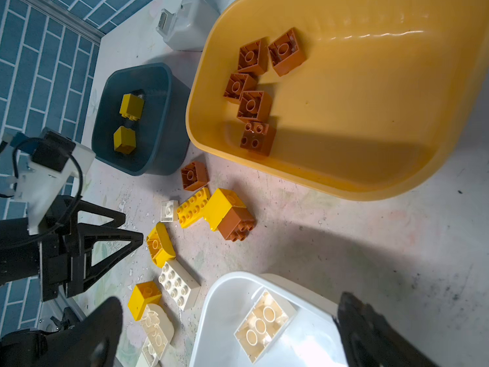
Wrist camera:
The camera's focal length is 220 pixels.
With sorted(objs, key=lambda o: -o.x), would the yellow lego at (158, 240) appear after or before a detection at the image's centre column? after
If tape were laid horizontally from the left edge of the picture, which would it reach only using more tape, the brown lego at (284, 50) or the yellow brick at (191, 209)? the brown lego
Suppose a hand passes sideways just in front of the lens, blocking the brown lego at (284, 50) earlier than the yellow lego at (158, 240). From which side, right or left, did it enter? right
